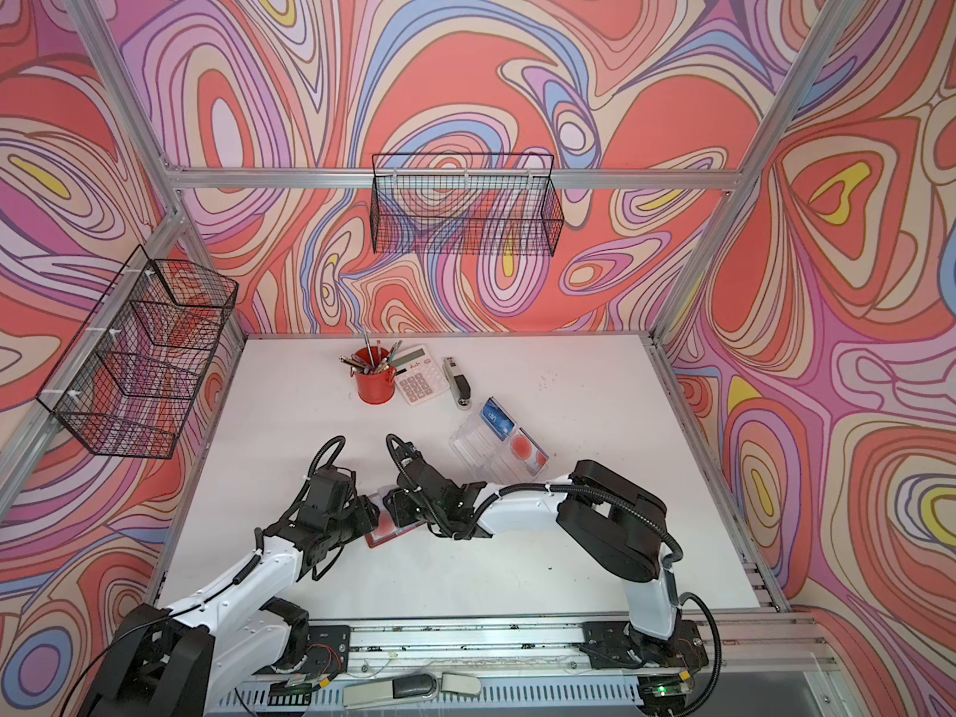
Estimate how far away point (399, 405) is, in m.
1.095
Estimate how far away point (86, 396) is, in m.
0.672
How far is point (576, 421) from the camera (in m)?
1.064
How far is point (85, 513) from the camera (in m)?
0.714
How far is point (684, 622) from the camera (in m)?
0.768
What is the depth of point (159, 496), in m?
0.909
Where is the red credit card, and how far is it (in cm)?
(523, 446), 90.2 cm
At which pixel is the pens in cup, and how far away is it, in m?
(373, 363), 1.056 m
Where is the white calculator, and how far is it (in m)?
(423, 380), 1.114 m
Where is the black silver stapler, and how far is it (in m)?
(461, 388), 1.059 m
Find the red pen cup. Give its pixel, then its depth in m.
(374, 371), 0.987 m
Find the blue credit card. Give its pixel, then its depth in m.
(494, 415), 0.955 m
